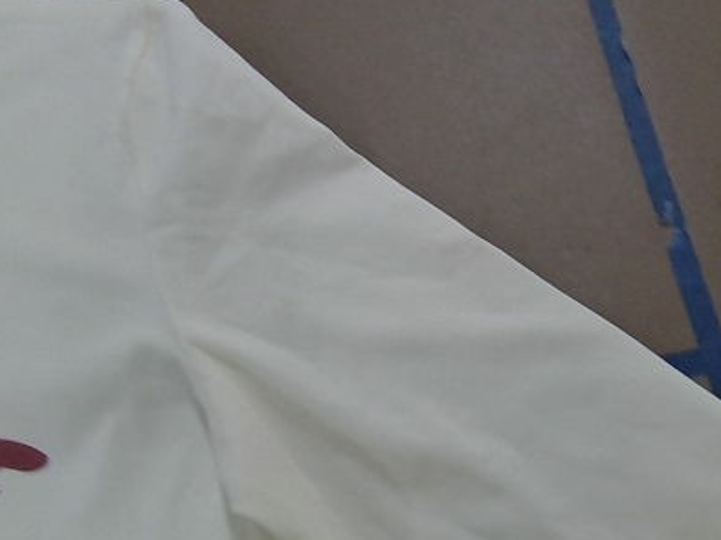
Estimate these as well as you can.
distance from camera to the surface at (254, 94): 38 cm
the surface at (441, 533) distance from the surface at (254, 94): 20 cm
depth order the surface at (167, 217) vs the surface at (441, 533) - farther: the surface at (167, 217)
